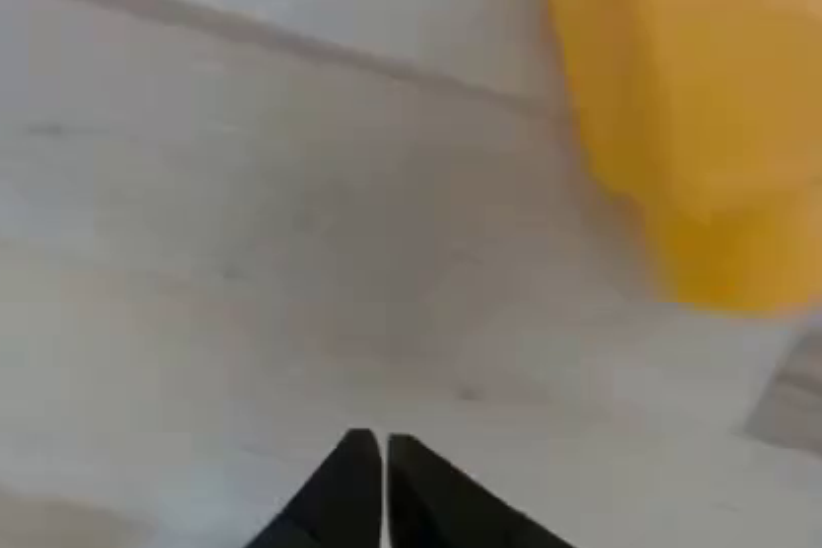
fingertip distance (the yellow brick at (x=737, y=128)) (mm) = 67
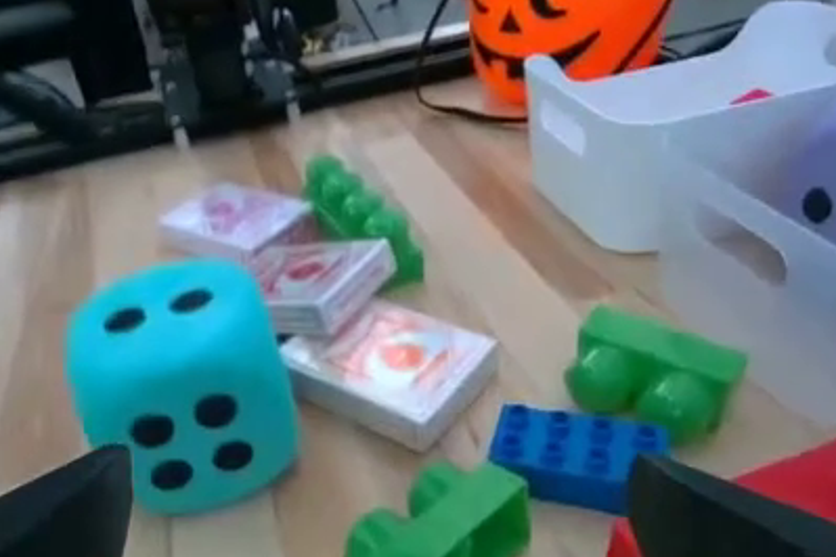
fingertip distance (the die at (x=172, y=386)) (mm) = 157
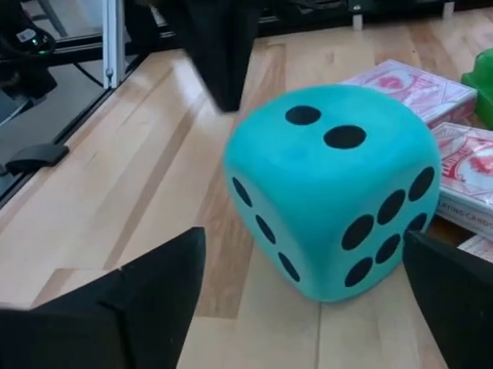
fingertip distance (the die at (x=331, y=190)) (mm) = 24
